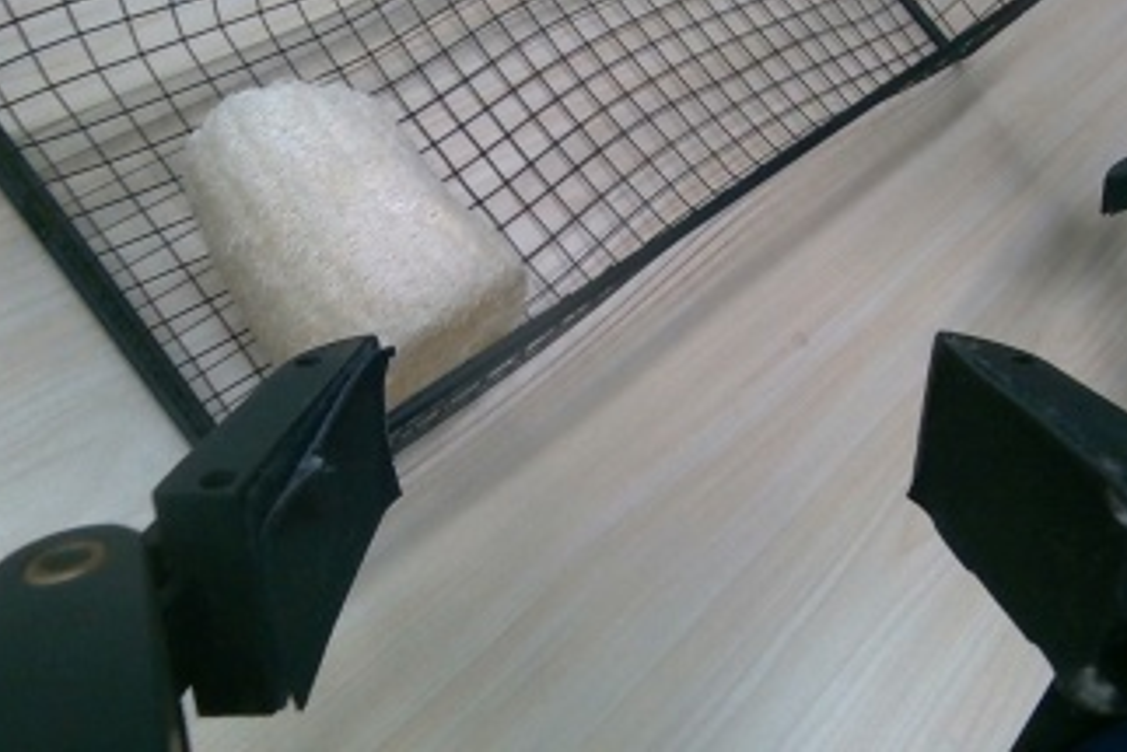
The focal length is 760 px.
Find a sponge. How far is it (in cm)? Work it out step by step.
Location: (337, 246)
Edge pixels: (220, 101), (446, 373)
Apparent size = √((446 - 220)² + (373 - 101)²) = 354 px
Physical size ≈ 8.4 cm
Depth = focal length · physical size / apparent size = 760 · 8.4 / 354 = 18.0 cm
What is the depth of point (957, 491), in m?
0.086
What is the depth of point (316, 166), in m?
0.176
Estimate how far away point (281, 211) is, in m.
0.172
